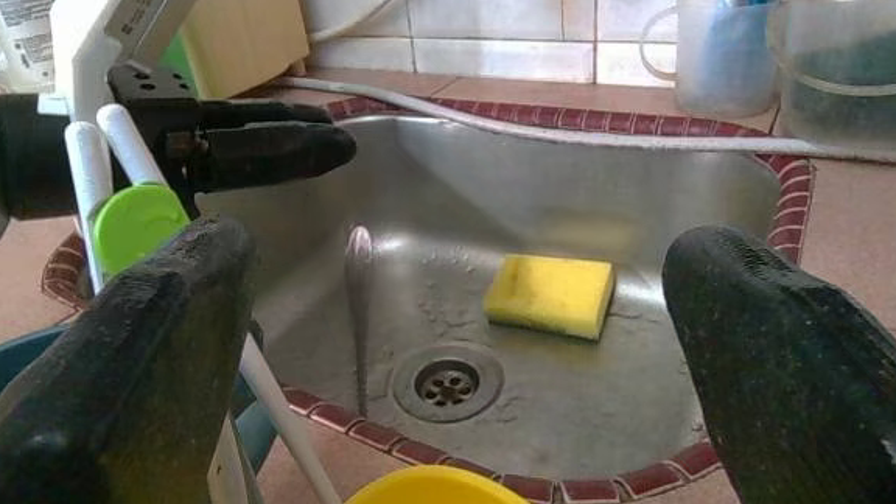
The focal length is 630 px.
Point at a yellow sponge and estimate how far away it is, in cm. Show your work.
Position in the image: (554, 294)
Edges: (493, 282), (608, 302)
Size in the image = sqrt((608 - 493)^2 + (302 - 282)^2) = 117 px
Actual size: about 9.6 cm
Distance = focal length * actual size / size in the image = 630 * 9.6 / 117 = 51.7 cm
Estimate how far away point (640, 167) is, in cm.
45.7
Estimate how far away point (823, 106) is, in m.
0.362
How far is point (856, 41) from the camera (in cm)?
34.5
